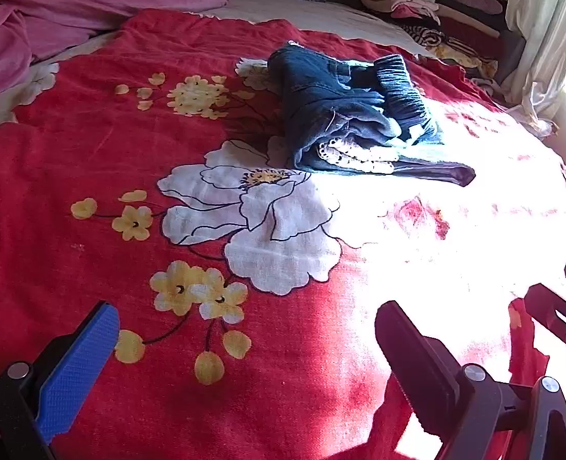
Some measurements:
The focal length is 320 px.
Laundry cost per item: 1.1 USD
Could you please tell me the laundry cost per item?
The laundry cost per item is 1.1 USD.
Give the depth of the point at column 189, row 332 relative to the camera. Answer in a sentence.
In camera coordinates, the point at column 189, row 332 has a depth of 137 mm.
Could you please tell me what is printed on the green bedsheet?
The sheet is actually red, and it is printed with flowers.
Which is closer to where the photo was taken from, the point at column 22, row 75 or the point at column 280, row 12? Answer in a sentence.
Checking the point at column 22, row 75 against the point at column 280, row 12, the one with less depth is the point at column 22, row 75.
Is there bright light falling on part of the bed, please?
Yes, bright light is falling on the right side of the bed.
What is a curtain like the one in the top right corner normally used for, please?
Covering a window and blocking light
Can you tell how far the red floral blanket at column 49, row 210 is from the camera? Answer in a sentence.
The red floral blanket at column 49, row 210 appears at a camera distance of 155 mm.
Compute the depth of the point at column 362, row 21 in camera coordinates. Answer in a sentence.
The point at column 362, row 21 appears at a camera distance of 1129 mm.
